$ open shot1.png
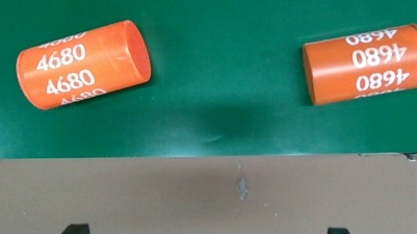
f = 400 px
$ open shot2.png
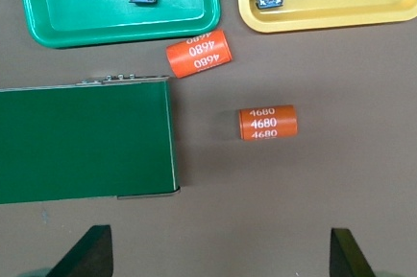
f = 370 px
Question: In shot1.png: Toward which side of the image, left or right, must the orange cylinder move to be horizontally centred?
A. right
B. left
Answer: A.

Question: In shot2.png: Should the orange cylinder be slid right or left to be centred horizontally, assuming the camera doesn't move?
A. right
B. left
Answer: B.

